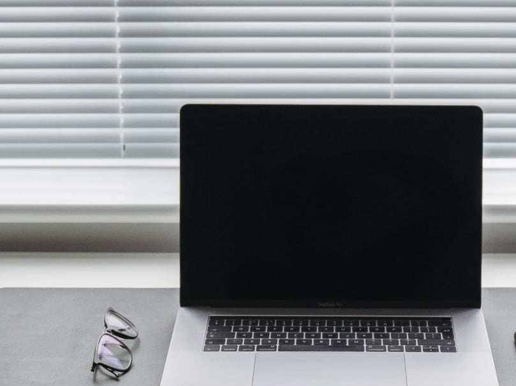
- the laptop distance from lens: 1.63 m
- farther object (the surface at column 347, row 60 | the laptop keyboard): the surface at column 347, row 60
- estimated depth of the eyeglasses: 1.58 m
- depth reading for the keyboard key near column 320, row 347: 1.56 m
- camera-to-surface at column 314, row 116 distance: 1.61 m
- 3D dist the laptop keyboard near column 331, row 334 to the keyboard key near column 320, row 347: 0.03 m
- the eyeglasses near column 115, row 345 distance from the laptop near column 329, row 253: 0.26 m
